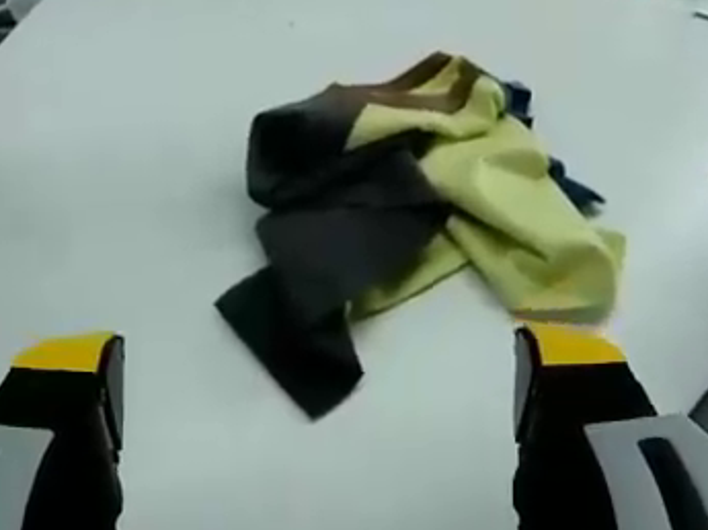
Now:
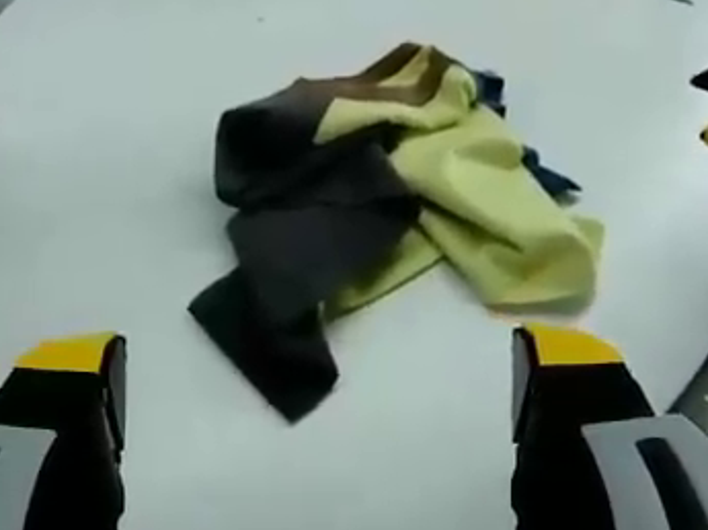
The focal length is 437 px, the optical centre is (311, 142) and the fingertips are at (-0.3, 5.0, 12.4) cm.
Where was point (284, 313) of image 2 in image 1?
[316, 311]
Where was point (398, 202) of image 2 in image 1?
[428, 207]
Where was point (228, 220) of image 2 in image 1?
[258, 220]
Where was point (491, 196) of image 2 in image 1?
[518, 204]
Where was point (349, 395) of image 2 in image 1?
[372, 394]
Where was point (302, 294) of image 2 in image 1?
[331, 294]
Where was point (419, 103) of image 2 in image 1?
[450, 112]
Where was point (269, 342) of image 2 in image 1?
[301, 338]
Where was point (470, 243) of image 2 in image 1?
[496, 249]
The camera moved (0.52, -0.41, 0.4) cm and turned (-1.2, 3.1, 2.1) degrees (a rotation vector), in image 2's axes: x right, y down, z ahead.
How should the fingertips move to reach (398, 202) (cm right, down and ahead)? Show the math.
Match in image 1: (428, 207)
Lens distortion: small
Corrected for the turn = (428, 207) rotated by (1.2, -3.1, -2.1) degrees = (405, 193)
Shift in y = 193 - 202 = -9 px, too small to triangulate
Depth ≈ 24.6 cm
Right of the camera = (x - centre x) · depth / focal length = (398 - 311) · 24.6 / 437 = 4.9 cm
Down from the camera = (y - centre y) · depth / focal length = (202 - 142) · 24.6 / 437 = 3.4 cm
Offset = (right, down, depth) - fingertips = (4.9, 3.4, 24.6) - (-0.3, 5.0, 12.4) = (5.2, -1.6, 12.2) cm
Would the fingertips close on that exact spot? no
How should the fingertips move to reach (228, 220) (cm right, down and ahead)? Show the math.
Match in image 1: (258, 220)
Lens distortion: small
Corrected for the turn = (258, 220) rotated by (1.2, -3.1, -2.1) degrees = (237, 213)
Shift in x = 237 - 228 = 9 px, too small to triangulate
Depth ≈ 25.5 cm
Right of the camera ≈ -4.9 cm
Down from the camera ≈ 4.7 cm
Offset = (right, down, depth) - fingertips = (-4.9, 4.7, 25.5) - (-0.3, 5.0, 12.4) = (-4.6, -0.3, 13.1) cm
Would the fingertips close on that exact spot? no
